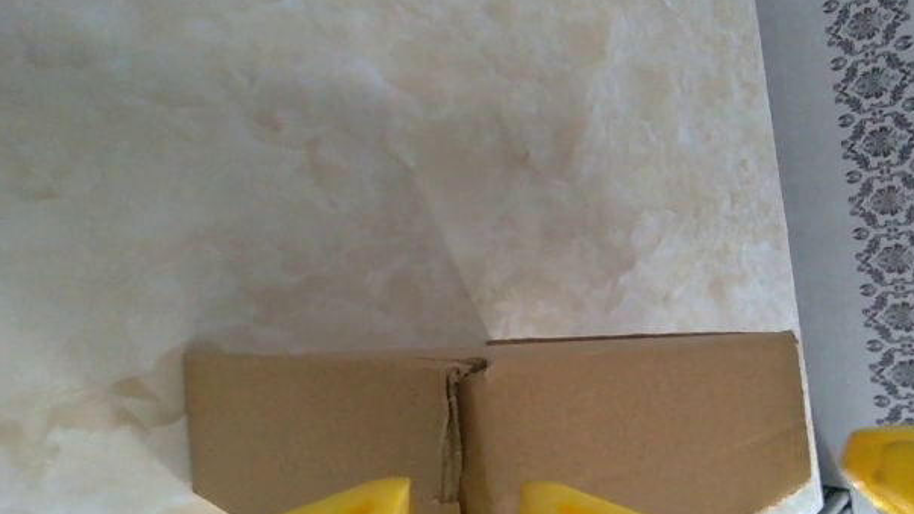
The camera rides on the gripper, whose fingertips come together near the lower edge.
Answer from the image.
the brown cardboard box at [681, 429] lateral displacement from the gripper axis (inches; positive means right): 2
TCP approach distance the brown cardboard box at [681, 429] (inches): 2
